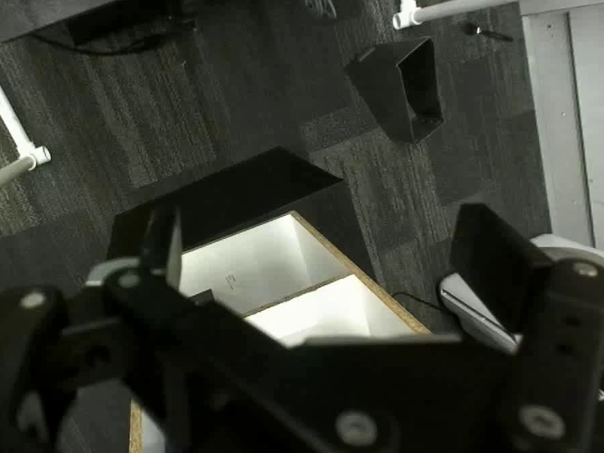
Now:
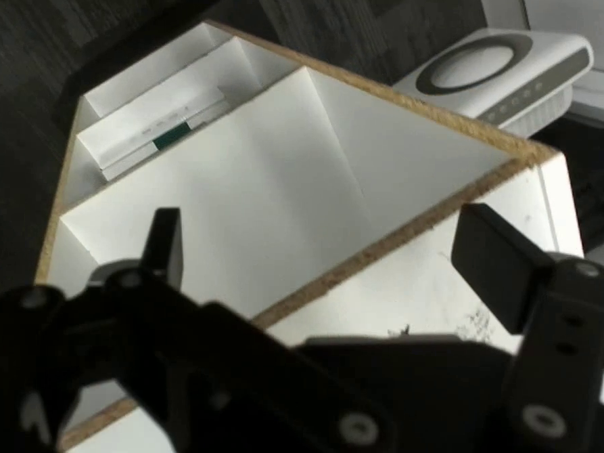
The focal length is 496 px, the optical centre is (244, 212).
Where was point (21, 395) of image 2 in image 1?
on the gripper
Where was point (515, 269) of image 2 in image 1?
on the gripper
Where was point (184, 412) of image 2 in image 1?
on the gripper
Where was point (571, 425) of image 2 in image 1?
on the gripper
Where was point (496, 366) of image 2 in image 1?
on the gripper
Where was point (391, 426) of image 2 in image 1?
on the gripper
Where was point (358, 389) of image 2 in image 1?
on the gripper
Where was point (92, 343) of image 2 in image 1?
on the gripper
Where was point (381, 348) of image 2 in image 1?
on the gripper
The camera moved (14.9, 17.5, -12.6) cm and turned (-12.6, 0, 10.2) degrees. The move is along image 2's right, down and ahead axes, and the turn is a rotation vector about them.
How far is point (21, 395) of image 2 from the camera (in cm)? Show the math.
Match in image 1: it moves with the camera, so can't triangulate
Depth ≈ 7.9 cm
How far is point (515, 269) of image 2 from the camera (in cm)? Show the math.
Match in image 1: it moves with the camera, so can't triangulate
Depth ≈ 12.9 cm
